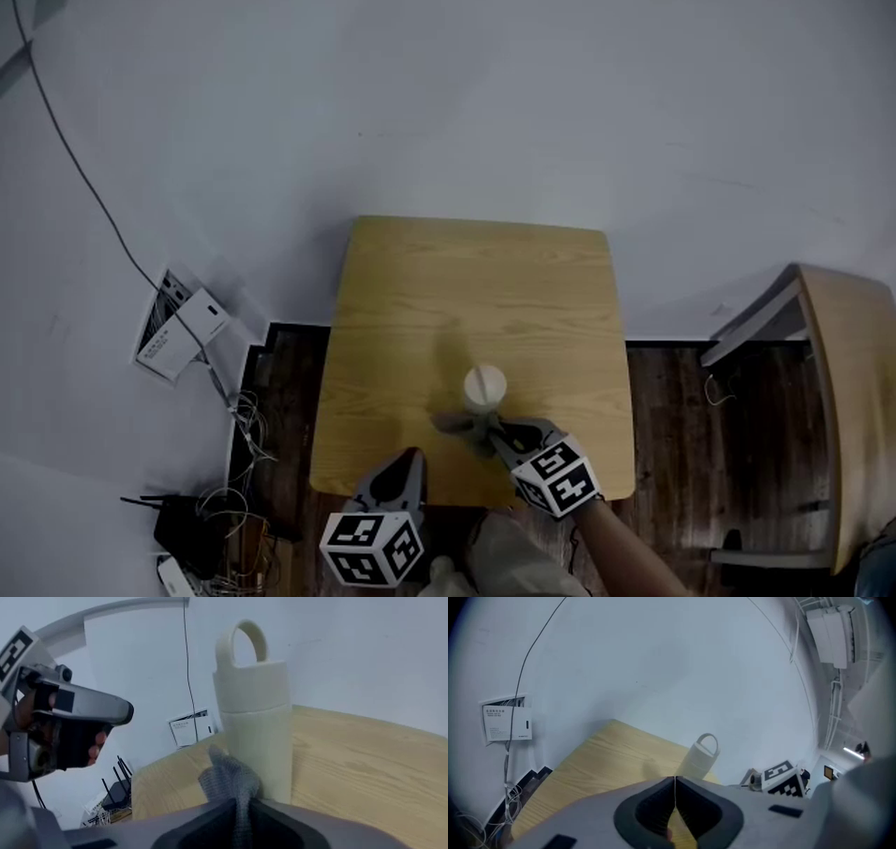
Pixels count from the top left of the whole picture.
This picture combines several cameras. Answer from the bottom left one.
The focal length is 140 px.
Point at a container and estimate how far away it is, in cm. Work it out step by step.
Location: (253, 729)
Edge pixels: (220, 716), (292, 707)
Size in pixels = √((292 − 220)² + (716 − 707)²) = 73 px
Physical size ≈ 5.2 cm
Depth = focal length × physical size ÷ size in pixels = 140 × 5.2 ÷ 73 = 10.0 cm
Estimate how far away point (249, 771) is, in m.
0.12
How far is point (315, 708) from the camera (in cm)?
48.8
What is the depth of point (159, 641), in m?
0.73
